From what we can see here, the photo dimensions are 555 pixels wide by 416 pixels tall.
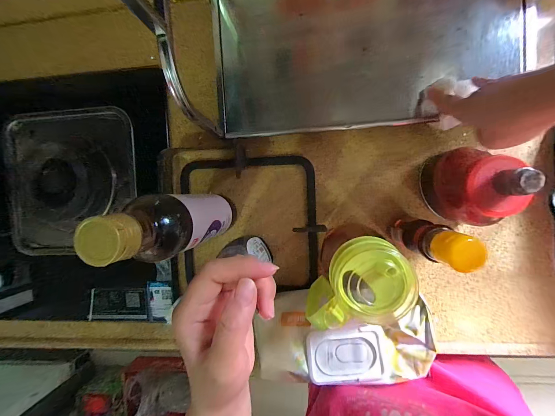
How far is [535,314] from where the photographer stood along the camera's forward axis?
1.188 feet

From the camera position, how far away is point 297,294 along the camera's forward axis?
0.367 metres

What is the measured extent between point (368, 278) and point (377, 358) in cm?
14.6

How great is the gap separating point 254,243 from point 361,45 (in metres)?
0.536

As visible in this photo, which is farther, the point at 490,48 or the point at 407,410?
the point at 490,48

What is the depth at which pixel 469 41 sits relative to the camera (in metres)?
0.319

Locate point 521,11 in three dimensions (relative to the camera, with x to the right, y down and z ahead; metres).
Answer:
(0.294, -0.238, 0.309)

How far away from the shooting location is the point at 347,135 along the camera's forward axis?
1.251 feet

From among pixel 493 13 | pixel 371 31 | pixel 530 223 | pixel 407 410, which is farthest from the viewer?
pixel 371 31

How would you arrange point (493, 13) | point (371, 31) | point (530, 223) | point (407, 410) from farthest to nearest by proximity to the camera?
point (371, 31)
point (530, 223)
point (493, 13)
point (407, 410)

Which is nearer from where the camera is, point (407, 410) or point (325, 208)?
point (407, 410)

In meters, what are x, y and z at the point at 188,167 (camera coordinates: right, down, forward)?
(-0.141, -0.065, 0.407)

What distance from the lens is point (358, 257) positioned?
253mm

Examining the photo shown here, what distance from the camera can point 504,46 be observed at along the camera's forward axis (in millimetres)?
314

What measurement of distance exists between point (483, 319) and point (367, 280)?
25.7 centimetres

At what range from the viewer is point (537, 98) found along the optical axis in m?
0.196

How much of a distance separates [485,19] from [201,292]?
446 millimetres

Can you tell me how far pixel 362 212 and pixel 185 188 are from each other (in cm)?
27.5

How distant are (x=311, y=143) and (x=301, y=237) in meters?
0.142

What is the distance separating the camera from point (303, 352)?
32.9 cm

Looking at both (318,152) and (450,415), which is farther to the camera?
(318,152)

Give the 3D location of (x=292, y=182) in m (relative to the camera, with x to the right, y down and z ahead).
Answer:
(0.023, -0.039, 0.392)

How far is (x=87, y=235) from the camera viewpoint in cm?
16.7
